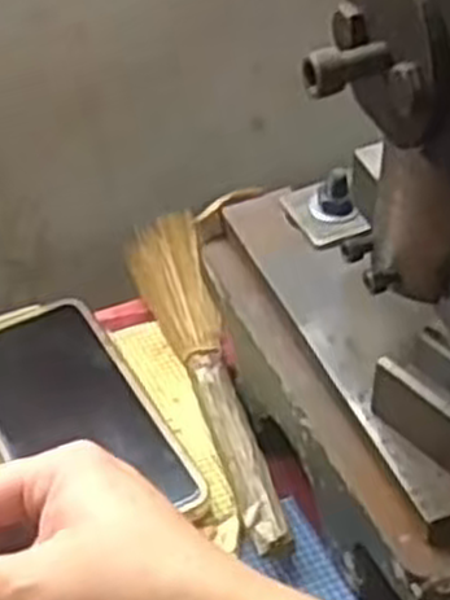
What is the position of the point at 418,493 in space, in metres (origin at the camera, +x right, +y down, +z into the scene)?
(0.071, 0.071, 0.374)

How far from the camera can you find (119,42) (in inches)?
25.20

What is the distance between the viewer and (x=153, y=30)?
0.644 metres

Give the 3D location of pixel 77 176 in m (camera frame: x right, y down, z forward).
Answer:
(-0.098, -0.080, 0.694)

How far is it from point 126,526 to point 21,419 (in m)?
0.175

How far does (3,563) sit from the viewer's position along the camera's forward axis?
1.060 ft

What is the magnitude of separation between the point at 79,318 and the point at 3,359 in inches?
1.97

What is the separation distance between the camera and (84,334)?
0.526m

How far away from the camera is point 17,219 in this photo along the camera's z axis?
706 millimetres

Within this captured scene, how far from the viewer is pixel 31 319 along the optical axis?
54.2cm

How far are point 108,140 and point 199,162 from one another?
2.65 inches

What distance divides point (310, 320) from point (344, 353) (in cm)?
2.3

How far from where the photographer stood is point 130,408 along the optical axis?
1.616 feet

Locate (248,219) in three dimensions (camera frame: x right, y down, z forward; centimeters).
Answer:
(1.1, -3.7, 49.3)

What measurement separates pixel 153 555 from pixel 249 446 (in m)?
0.154

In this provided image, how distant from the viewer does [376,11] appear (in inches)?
13.11

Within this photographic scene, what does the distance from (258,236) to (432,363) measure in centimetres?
12.2

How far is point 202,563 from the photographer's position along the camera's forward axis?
1.041ft
